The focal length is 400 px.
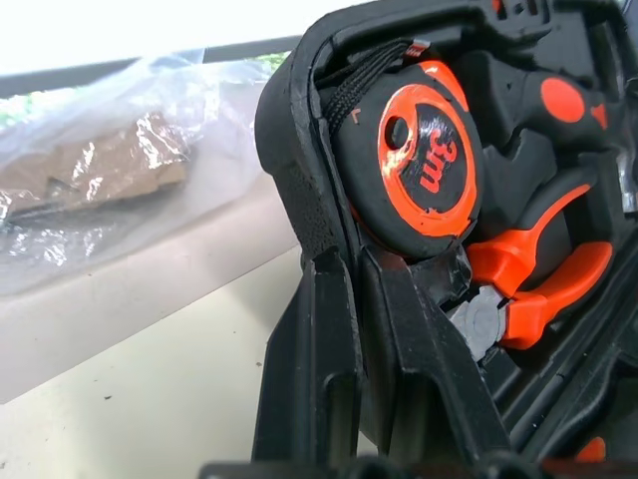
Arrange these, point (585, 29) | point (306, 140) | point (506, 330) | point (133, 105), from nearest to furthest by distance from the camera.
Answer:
point (306, 140)
point (506, 330)
point (585, 29)
point (133, 105)

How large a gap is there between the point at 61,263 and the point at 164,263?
63 mm

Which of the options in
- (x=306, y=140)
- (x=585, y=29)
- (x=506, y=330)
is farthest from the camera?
(x=585, y=29)

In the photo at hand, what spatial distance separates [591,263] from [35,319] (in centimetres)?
26.6

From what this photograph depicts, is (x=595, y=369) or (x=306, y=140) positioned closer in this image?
(x=306, y=140)

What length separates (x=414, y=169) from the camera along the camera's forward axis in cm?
10.5

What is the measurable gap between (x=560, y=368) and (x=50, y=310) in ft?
0.792

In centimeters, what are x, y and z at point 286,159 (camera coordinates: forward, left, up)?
(9.2, 0.7, 1.9)

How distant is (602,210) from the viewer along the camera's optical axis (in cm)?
16.6

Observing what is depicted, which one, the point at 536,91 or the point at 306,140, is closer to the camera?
the point at 306,140

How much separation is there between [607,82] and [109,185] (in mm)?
285

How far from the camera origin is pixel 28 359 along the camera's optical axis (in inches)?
7.29

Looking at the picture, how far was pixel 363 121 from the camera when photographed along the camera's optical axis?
0.313ft

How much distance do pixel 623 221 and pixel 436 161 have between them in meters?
0.119

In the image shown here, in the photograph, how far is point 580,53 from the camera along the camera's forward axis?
17.0cm

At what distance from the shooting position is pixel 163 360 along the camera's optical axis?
0.180m

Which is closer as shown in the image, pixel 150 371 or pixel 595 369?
pixel 595 369

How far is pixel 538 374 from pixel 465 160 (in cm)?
7.9

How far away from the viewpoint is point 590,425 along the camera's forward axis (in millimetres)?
135

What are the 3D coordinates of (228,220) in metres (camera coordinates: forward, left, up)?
(0.271, 0.061, 0.015)

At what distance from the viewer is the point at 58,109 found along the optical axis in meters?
0.269

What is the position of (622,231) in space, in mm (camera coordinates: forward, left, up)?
(171, -133, 5)

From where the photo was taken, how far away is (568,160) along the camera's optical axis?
16.6 cm
